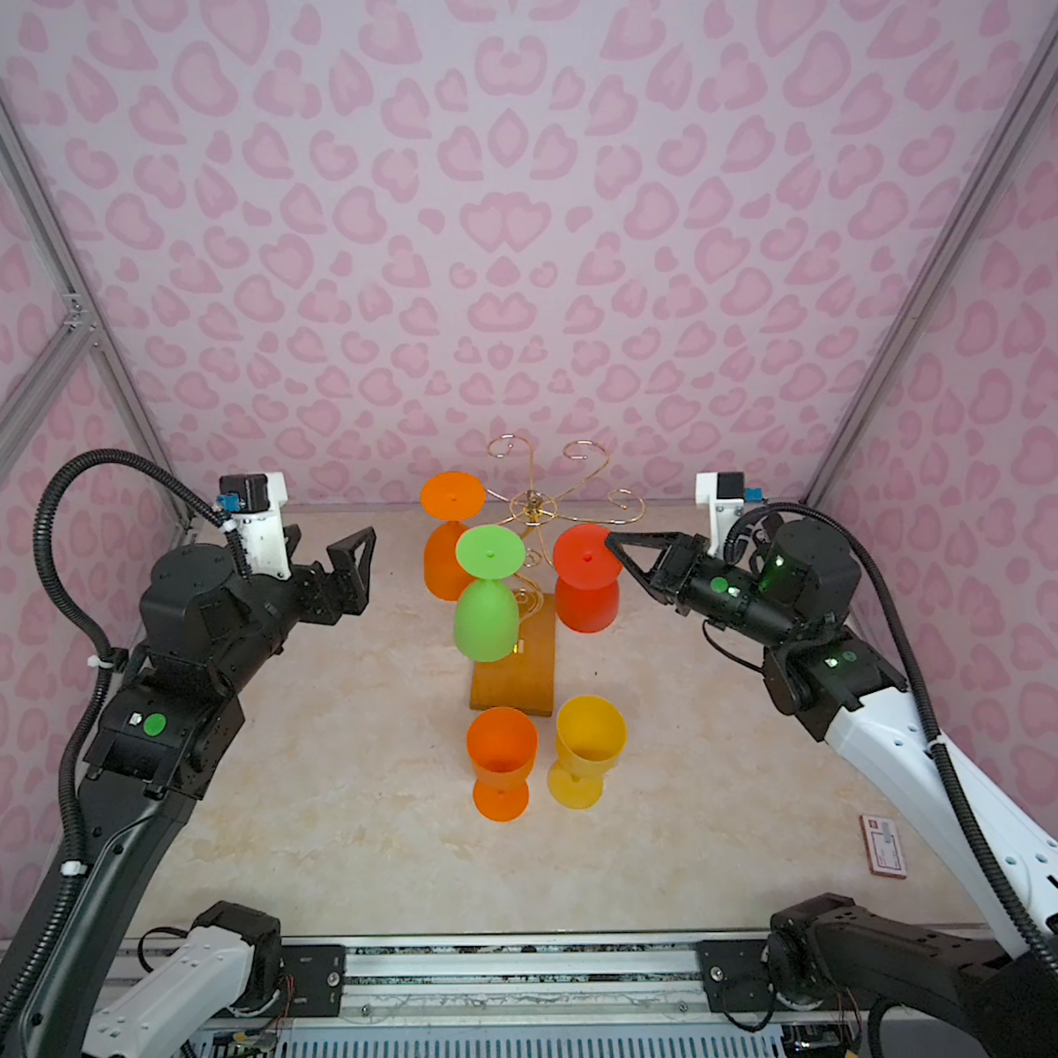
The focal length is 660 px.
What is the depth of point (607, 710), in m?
0.792
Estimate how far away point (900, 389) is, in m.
1.027
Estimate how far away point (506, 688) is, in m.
0.975
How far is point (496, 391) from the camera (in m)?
1.086
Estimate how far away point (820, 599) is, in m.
0.533
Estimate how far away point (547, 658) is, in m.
1.009
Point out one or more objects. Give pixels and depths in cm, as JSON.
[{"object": "yellow wine glass", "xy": [590, 736], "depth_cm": 83.5}, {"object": "green wine glass", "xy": [488, 611], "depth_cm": 76.2}]
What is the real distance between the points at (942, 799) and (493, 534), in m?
0.446
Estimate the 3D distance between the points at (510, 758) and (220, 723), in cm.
43.1
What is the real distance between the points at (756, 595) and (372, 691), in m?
0.582
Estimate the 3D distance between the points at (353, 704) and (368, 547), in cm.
42.8
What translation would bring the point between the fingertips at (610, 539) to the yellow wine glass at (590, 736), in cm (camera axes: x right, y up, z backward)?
0.3, -24.5, -13.1
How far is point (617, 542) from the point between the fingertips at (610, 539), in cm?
1.1
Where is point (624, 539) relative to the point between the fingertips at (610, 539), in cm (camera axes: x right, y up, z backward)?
1.2, 0.0, 1.1
